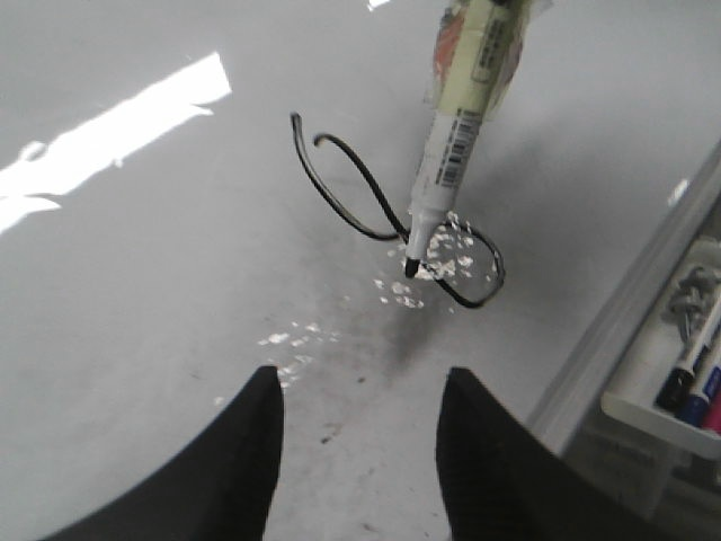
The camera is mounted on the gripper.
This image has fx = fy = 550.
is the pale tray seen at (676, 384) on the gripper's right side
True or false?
True.
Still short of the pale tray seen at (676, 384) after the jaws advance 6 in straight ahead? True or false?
True.
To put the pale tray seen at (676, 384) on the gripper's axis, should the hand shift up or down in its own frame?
Down.
